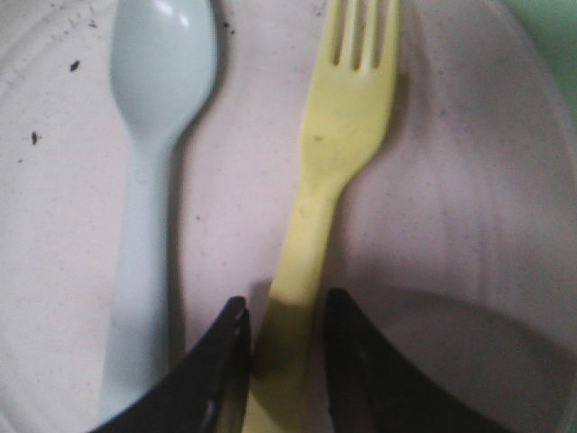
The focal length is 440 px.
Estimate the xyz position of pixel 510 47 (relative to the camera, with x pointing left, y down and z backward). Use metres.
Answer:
(-0.051, -0.036, -0.102)

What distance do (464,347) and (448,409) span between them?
0.053 m

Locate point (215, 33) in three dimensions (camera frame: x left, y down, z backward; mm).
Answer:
(19, -46, -118)

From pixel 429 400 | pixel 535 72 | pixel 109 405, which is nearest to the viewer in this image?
pixel 429 400

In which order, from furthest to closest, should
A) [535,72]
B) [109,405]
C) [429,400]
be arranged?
[109,405], [535,72], [429,400]

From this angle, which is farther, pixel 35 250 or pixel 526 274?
pixel 35 250

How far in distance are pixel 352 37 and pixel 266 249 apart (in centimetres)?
6.1

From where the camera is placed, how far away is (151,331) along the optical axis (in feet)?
0.392

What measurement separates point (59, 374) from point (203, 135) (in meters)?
0.082

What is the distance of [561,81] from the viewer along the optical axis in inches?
4.69

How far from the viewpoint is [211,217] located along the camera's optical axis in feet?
0.413

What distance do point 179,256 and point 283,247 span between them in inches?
1.24

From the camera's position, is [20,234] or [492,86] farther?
[20,234]

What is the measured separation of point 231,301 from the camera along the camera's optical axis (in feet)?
0.354

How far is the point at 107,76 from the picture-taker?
0.127 metres

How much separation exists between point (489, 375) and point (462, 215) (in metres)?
0.040

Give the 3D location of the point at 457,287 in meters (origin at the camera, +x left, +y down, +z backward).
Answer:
(-0.044, 0.021, -0.114)

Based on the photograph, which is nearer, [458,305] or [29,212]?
[458,305]

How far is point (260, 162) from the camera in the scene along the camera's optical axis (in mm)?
124

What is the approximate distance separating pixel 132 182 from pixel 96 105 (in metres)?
0.026

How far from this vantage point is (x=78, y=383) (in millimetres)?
131

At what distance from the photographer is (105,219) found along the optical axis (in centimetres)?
13.1

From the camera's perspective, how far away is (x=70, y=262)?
0.133m
